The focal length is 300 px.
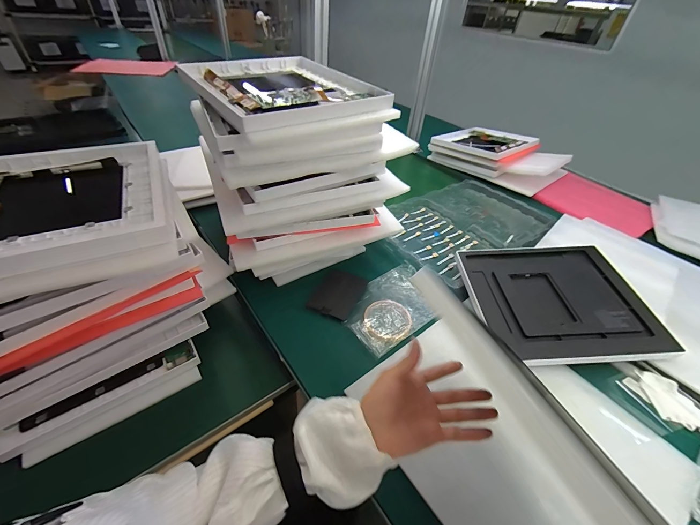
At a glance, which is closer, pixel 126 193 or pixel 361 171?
pixel 126 193

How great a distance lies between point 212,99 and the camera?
1.469 feet

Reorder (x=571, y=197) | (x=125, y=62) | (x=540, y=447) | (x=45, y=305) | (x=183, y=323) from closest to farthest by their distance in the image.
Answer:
(x=45, y=305), (x=540, y=447), (x=183, y=323), (x=571, y=197), (x=125, y=62)

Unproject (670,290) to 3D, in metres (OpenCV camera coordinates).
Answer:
(0.644, 0.055, 0.611)

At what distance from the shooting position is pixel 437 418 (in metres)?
0.344

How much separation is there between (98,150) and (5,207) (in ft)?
0.511

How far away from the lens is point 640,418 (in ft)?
1.522

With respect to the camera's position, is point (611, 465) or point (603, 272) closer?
point (611, 465)

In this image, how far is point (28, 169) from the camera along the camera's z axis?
0.459 meters

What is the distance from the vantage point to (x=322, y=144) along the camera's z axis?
0.447m

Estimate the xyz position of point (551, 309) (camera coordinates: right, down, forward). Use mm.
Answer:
(361, 85, 545)

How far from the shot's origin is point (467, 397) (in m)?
0.364

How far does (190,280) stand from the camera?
1.533 ft

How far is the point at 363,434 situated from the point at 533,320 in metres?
0.390

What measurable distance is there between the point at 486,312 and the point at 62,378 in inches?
26.38

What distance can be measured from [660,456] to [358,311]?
1.557 feet

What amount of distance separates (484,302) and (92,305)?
0.615m

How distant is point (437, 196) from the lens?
35.83 inches

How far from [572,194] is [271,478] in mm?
1147

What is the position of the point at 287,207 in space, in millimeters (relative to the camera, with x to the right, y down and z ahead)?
(-106, -94, 513)

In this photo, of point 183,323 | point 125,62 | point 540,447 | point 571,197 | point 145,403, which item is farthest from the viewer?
point 125,62

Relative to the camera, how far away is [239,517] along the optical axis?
0.275m

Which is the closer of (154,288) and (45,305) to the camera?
(45,305)
